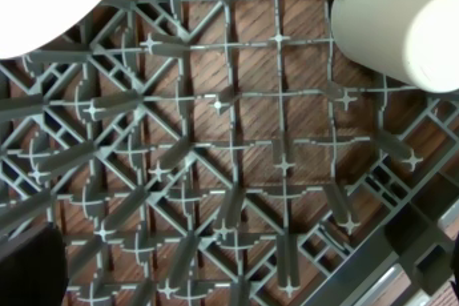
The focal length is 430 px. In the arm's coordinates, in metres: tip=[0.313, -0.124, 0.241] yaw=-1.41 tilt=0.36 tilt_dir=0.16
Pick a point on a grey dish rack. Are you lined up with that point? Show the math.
Grey dish rack: at (297, 276)
Going straight down, the gripper lands at: (261, 113)
Error right in the picture ≈ 0.025 m
Error up in the picture ≈ -0.103 m
Picture right, in the arm's axes = (cos(yaw), sin(yaw)) = (cos(-1.41), sin(-1.41)) = (0.160, -0.987)
Picture up, in the arm's axes = (-sin(yaw), cos(yaw)) = (0.987, 0.160)
Move = error right × picture right + error up × picture up = 0.025 × (0.160, -0.987) + (-0.103) × (0.987, 0.160) = (-0.098, -0.041) m
New position = tip + move = (0.313, -0.124) + (-0.098, -0.041) = (0.215, -0.165) m
Distance to move = √((-0.098)² + (-0.041)²) = 0.106 m
Lined up (within 0.02 m)? 0.106 ≥ 0.02, so no
